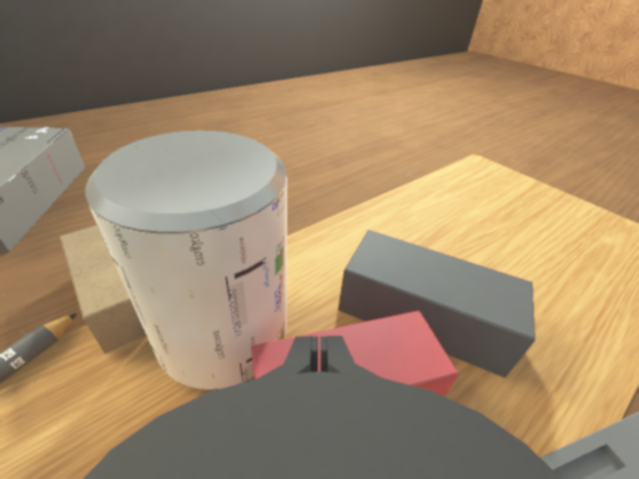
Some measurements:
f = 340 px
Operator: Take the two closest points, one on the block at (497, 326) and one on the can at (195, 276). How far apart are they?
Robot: 34 millimeters
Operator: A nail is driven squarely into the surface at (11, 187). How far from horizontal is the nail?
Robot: 1 degree
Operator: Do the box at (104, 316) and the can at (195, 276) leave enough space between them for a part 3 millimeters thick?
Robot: Yes
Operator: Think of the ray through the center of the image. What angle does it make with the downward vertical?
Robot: 50 degrees
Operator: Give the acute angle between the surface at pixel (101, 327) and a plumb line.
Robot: 0 degrees
